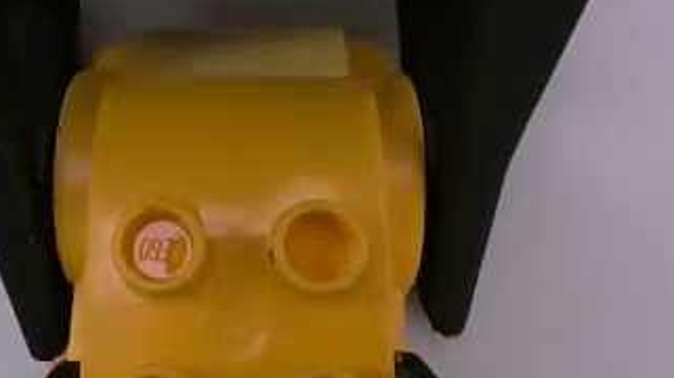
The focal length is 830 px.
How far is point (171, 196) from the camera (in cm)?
8.8
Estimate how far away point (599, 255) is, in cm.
14.2
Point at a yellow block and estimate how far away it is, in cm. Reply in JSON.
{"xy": [238, 196], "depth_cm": 8.8}
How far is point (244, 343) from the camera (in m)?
0.084
